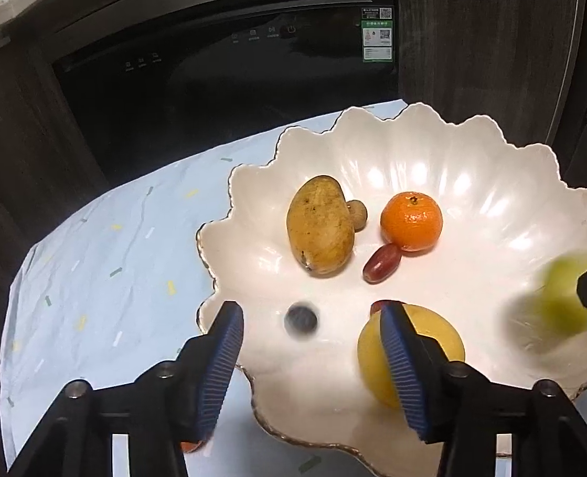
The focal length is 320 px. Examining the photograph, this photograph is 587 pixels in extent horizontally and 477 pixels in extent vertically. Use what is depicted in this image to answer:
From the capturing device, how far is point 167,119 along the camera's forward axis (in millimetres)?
506

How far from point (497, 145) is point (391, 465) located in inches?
10.04

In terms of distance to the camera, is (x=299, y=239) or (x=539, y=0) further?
(x=539, y=0)

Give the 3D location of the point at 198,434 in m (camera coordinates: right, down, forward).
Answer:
(-0.023, 0.047, 0.065)

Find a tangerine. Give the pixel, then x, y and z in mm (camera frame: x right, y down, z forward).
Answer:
(412, 219), at (83, -13, 216)

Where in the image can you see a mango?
(318, 226)

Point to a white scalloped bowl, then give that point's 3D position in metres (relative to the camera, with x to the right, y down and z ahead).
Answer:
[514, 205], at (0.185, -0.026, 0.224)

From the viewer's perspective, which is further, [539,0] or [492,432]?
[539,0]

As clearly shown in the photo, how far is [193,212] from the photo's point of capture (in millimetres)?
310

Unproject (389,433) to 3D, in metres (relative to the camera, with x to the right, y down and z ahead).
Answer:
(0.046, 0.097, 0.133)

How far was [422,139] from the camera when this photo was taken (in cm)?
26.4

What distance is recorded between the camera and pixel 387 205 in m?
0.23

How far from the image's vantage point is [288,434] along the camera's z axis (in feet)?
0.38

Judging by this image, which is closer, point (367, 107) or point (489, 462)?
point (489, 462)

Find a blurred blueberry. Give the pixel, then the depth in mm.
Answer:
[300,319], 211 mm

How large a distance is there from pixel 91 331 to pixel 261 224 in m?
0.18

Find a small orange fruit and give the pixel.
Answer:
[193, 447]

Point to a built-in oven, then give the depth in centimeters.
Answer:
(232, 80), 44.9 centimeters

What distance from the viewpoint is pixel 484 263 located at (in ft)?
0.71

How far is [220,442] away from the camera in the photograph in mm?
172

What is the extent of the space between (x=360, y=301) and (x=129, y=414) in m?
0.18

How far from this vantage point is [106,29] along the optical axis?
0.37 m

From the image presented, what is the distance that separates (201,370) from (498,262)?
8.96 inches
